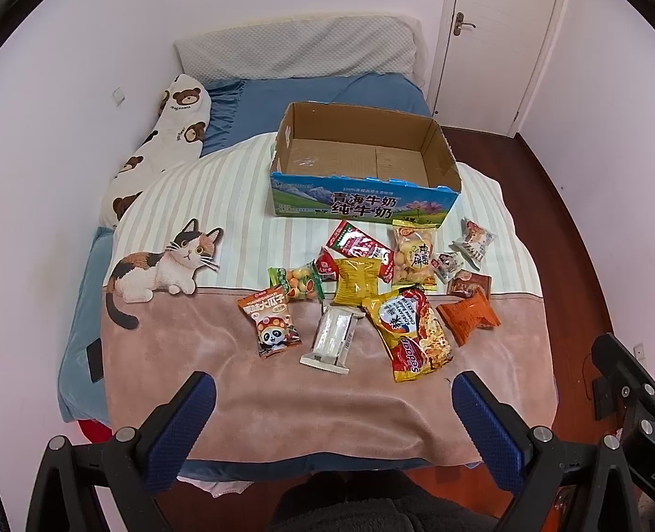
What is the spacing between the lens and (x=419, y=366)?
390 millimetres

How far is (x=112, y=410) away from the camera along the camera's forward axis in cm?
35.7

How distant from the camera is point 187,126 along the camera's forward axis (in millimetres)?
1148

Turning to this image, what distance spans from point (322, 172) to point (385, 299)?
10.88 inches

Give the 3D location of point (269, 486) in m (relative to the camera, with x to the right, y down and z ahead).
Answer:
(-0.231, 0.836, 0.842)

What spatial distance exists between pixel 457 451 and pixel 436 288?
274 mm

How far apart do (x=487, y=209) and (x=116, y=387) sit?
31.51 inches

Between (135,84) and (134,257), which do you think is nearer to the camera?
(134,257)

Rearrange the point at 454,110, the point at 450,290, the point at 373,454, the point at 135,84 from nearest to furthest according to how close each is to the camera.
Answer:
the point at 373,454 → the point at 450,290 → the point at 135,84 → the point at 454,110

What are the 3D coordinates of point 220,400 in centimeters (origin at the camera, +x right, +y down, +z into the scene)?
(-16.8, 20.5, 38.5)

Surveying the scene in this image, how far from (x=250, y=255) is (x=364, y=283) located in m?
0.199

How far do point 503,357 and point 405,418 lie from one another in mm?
199

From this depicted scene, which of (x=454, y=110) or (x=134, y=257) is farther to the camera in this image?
(x=454, y=110)

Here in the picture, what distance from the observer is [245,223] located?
0.497 meters

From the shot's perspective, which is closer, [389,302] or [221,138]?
[389,302]

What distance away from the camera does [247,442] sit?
0.348 meters

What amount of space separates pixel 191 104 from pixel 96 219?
76.1 centimetres

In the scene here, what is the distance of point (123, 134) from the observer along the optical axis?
936mm

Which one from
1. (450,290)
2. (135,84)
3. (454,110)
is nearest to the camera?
(450,290)

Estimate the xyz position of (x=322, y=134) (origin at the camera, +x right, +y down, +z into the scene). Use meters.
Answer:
(-0.011, -0.286, 0.576)

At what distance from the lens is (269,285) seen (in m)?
0.461

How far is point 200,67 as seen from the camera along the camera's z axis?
1.306 meters

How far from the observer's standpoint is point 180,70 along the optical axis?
132.4 cm
